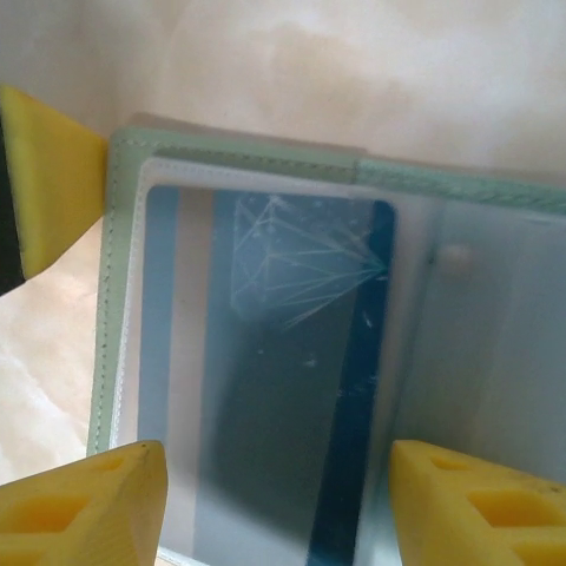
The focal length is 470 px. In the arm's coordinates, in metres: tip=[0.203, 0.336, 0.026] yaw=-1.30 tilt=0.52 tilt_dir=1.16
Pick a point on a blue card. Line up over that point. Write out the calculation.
Blue card: at (287, 355)
Spot straight below the gripper: (300, 437)
Offset right in the image ≈ -0.004 m
Offset up in the image ≈ 0.019 m
Image right, in the arm's axes = (cos(yaw), sin(yaw)) = (cos(-1.30), sin(-1.30)) = (0.267, -0.964)
Image up, in the arm's axes = (-sin(yaw), cos(yaw)) = (0.964, 0.267)
Move = offset right × image right + offset up × image up = -0.004 × (0.267, -0.964) + 0.019 × (0.964, 0.267) = (0.017, 0.009) m
New position = tip + move = (0.203, 0.336) + (0.017, 0.009) = (0.220, 0.345) m
Length of the move = √(0.017² + 0.009²) = 0.019 m
Lined up to begin with (within 0.02 m)? 0.019 < 0.02, so yes
